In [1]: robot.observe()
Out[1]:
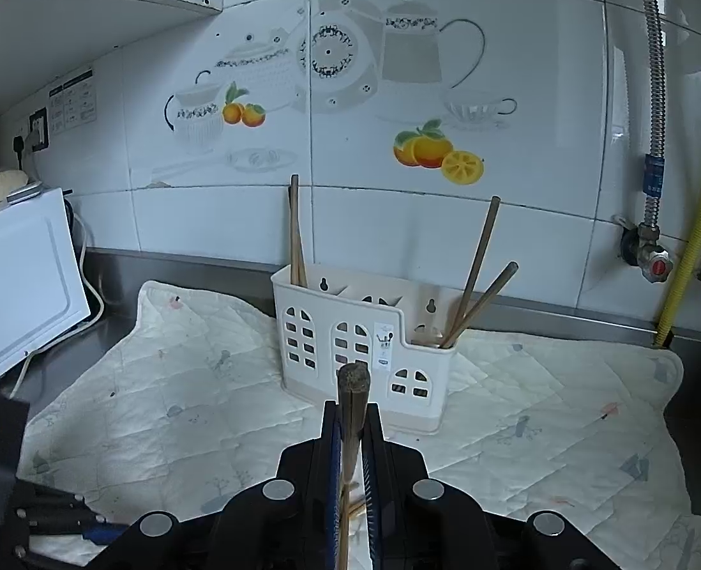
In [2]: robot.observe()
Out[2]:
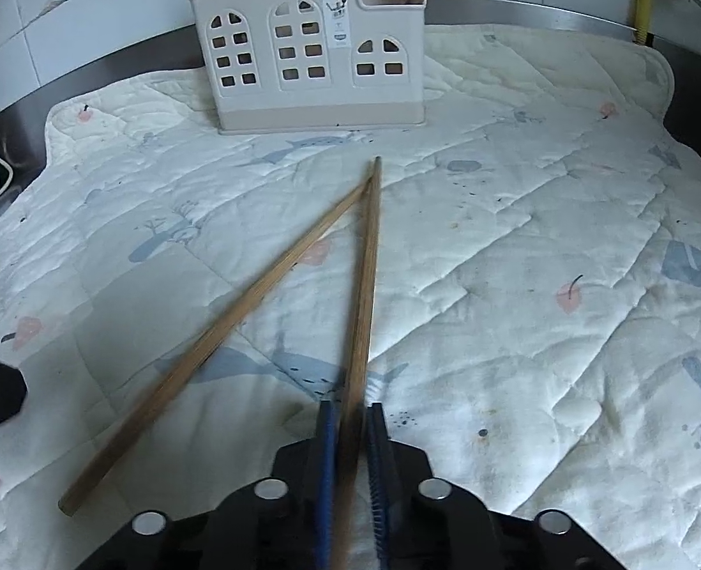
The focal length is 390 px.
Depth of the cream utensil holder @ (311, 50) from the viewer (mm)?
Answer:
roughly 272 mm
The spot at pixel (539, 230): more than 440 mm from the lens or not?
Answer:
no
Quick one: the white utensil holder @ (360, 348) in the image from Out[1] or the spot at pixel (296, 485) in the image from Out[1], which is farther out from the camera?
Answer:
the white utensil holder @ (360, 348) in the image from Out[1]
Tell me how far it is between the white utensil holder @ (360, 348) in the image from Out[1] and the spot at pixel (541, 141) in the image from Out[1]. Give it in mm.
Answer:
roughly 288 mm
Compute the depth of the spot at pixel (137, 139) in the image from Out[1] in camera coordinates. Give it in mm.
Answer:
roughly 521 mm
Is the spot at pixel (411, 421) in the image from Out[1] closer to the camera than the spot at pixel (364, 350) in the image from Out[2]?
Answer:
no
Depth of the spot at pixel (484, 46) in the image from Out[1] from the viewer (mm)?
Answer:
roughly 340 mm
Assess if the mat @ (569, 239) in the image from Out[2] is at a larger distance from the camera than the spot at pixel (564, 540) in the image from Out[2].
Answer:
yes
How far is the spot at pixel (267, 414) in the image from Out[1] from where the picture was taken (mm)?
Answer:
roughly 412 mm
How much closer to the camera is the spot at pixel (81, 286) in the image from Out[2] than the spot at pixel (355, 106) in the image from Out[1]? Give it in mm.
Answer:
215 mm
